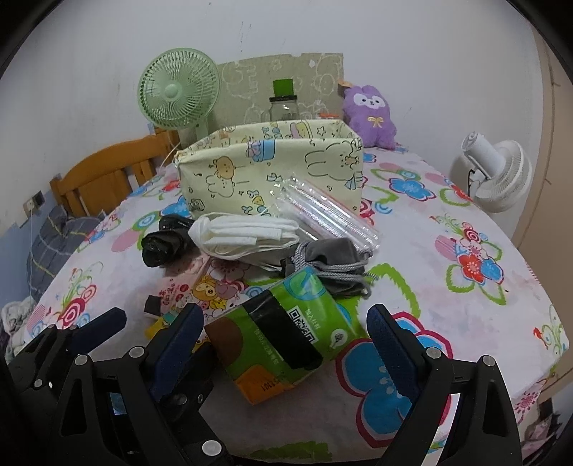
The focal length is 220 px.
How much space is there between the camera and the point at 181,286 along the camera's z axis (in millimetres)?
177

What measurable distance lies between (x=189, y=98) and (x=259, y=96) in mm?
257

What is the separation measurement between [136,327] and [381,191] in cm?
34.5

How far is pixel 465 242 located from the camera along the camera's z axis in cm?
19.6

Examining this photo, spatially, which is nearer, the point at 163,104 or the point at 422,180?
the point at 422,180

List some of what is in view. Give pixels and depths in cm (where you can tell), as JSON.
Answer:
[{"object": "clear plastic sleeve", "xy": [326, 215]}, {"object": "white fan", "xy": [498, 172]}, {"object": "green tissue pack", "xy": [287, 330], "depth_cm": 10.9}]

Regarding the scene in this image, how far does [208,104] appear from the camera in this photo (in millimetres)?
416

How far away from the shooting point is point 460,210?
0.248 meters

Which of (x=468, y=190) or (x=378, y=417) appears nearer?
(x=378, y=417)

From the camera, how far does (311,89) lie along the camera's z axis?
21.25 inches

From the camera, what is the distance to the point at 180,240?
0.179 m

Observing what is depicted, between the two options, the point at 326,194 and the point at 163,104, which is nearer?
the point at 326,194

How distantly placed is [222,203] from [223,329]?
153 millimetres

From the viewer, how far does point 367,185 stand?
0.317 metres

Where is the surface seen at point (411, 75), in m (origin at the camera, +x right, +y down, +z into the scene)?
(0.403, -0.542, 0.455)

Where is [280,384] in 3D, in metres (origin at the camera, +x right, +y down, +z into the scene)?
(-0.002, 0.073, 0.099)

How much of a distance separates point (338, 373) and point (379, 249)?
129 mm

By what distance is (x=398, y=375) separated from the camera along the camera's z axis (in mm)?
71
